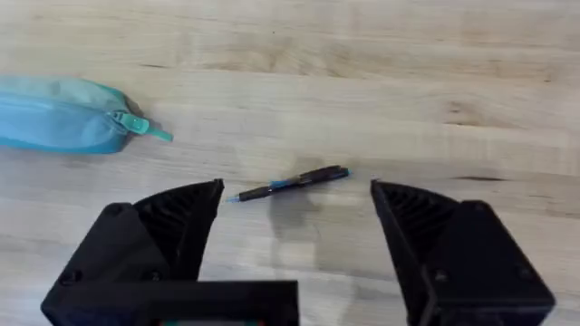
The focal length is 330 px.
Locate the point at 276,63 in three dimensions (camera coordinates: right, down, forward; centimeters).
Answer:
(-2.1, -11.3, 39.8)

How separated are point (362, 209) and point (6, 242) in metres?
0.440

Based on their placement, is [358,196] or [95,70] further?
[95,70]

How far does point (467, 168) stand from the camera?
14.46 inches

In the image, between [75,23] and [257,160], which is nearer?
[257,160]

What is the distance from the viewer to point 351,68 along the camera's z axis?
0.388 meters

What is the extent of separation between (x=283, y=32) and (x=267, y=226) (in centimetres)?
23.3

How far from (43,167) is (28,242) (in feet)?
0.310

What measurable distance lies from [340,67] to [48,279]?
1.432 ft

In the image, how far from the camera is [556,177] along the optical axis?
1.170 feet

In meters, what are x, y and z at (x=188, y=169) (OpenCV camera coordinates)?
(-0.127, 0.014, 0.399)

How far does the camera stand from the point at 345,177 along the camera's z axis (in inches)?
14.98

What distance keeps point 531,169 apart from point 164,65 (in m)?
0.441

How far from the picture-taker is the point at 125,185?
405mm

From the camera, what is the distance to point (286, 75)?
0.395 m

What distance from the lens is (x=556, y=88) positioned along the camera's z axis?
1.195ft

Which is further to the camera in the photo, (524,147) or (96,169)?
(96,169)

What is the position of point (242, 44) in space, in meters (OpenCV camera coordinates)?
(-0.063, -0.138, 0.404)

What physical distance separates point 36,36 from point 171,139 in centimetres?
23.1

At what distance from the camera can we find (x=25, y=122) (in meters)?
0.348

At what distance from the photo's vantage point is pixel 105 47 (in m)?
0.420
